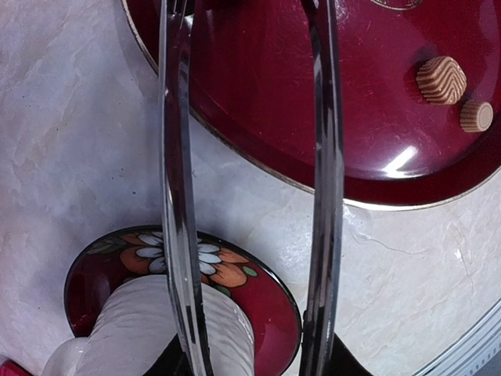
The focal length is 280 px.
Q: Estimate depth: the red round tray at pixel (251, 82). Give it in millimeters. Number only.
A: 134
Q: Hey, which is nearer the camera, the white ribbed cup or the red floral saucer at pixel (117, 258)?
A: white ribbed cup
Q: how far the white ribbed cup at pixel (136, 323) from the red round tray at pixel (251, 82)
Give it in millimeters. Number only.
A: 130
